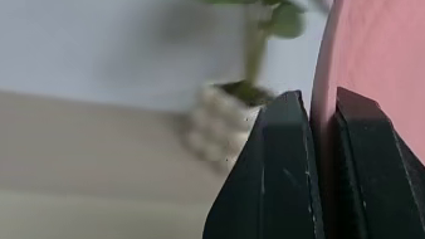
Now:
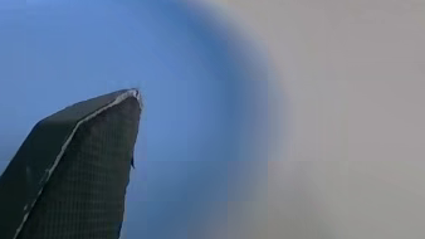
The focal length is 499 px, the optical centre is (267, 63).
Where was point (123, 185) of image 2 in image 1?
on the gripper
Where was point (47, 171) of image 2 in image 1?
on the gripper
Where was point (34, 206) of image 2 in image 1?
on the gripper
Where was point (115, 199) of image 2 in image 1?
on the gripper
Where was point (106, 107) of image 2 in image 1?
on the gripper
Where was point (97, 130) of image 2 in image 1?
on the gripper
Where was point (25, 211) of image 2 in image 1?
on the gripper
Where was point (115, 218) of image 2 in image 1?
on the gripper
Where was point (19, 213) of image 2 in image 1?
on the gripper
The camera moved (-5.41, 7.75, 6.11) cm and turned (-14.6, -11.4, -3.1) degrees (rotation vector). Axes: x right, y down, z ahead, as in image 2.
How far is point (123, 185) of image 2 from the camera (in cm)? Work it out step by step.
Same point in image 1: it moves with the camera, so can't triangulate
Depth ≈ 9.1 cm
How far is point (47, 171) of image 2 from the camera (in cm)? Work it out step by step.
Same point in image 1: it moves with the camera, so can't triangulate
Depth ≈ 6.5 cm
